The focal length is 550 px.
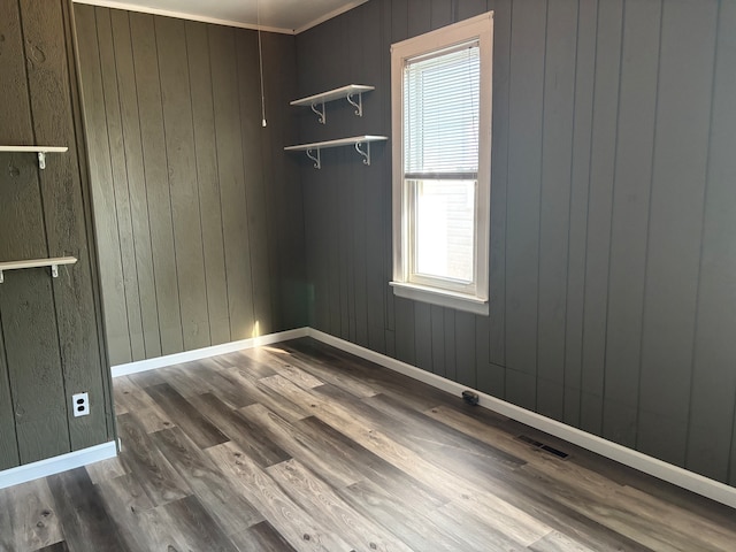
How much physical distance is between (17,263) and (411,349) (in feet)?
7.88

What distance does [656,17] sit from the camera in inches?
90.2

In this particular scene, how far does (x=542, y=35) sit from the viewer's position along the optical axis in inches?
107

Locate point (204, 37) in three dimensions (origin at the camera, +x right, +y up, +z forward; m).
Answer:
(-1.23, 1.80, 4.12)

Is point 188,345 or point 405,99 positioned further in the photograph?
point 188,345

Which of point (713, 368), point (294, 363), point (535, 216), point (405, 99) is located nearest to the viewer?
point (713, 368)

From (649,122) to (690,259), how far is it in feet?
2.01

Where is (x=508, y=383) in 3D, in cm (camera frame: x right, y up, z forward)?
(81, -62, 316)

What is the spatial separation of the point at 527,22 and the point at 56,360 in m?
2.87

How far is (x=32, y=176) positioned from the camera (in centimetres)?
249

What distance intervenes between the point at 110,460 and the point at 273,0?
121 inches

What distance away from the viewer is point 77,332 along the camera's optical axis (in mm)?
2680

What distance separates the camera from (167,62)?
13.1 feet

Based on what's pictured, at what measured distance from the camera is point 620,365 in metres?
2.59

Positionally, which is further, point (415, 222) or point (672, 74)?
point (415, 222)

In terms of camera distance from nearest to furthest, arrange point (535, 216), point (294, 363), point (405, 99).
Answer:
point (535, 216)
point (405, 99)
point (294, 363)

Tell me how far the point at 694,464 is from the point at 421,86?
8.27 ft

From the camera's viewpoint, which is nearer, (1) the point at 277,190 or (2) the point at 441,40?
(2) the point at 441,40

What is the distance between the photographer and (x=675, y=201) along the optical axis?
231cm

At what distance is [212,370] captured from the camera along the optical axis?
4113mm

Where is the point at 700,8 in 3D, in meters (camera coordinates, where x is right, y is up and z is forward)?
(1.31, 1.05, 2.16)

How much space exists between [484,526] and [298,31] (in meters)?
3.94

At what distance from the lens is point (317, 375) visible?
13.0ft
